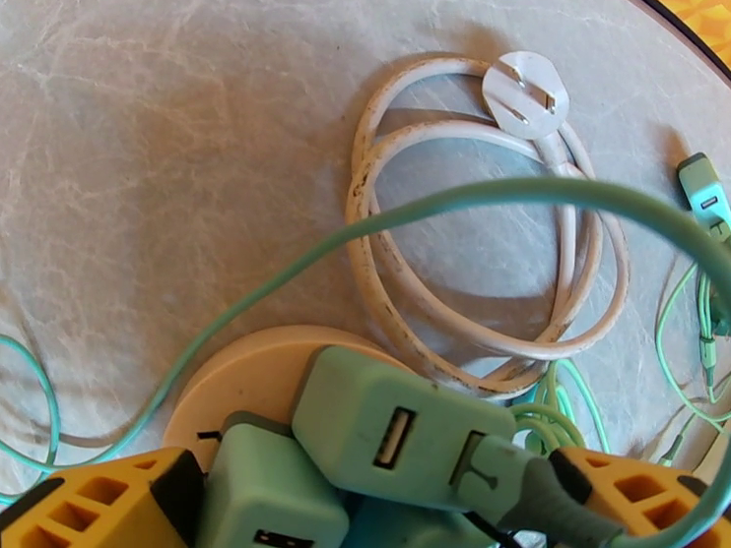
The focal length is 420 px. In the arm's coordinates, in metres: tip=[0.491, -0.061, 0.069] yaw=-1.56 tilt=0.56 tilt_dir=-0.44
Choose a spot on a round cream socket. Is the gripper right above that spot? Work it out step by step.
Round cream socket: at (251, 374)
Where the gripper would land: (375, 468)
Gap right in the picture ≈ -0.027 m
Gap up in the picture ≈ 0.019 m
Picture right, in the arm's axes = (cos(yaw), sin(yaw)) = (cos(-1.56), sin(-1.56)) = (0.011, -1.000)
Picture up, in the arm's axes = (-sin(yaw), cos(yaw)) = (1.000, 0.011)
Move = gap right × picture right + gap up × picture up = -0.027 × (0.011, -1.000) + 0.019 × (1.000, 0.011) = (0.019, 0.027) m
Goal = tip + move = (0.491, -0.061) + (0.019, 0.027) = (0.510, -0.034) m
Length of the move = √(0.019² + 0.027²) = 0.033 m
Lined up (within 0.02 m)? 0.033 ≥ 0.02, so no
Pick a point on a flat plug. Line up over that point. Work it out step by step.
Flat plug: at (524, 97)
Where the gripper would land: (375, 468)
Gap right in the picture ≈ 0.078 m
Gap up in the picture ≈ 0.120 m
Picture right, in the arm's axes = (cos(yaw), sin(yaw)) = (cos(-1.56), sin(-1.56)) = (0.011, -1.000)
Picture up, in the arm's axes = (-sin(yaw), cos(yaw)) = (1.000, 0.011)
Move = gap right × picture right + gap up × picture up = 0.078 × (0.011, -1.000) + 0.120 × (1.000, 0.011) = (0.121, -0.077) m
Goal = tip + move = (0.491, -0.061) + (0.121, -0.077) = (0.612, -0.138) m
Length of the move = √(0.121² + (-0.077)²) = 0.143 m
Lined up before moving (within 0.02 m)? 0.143 ≥ 0.02, so no
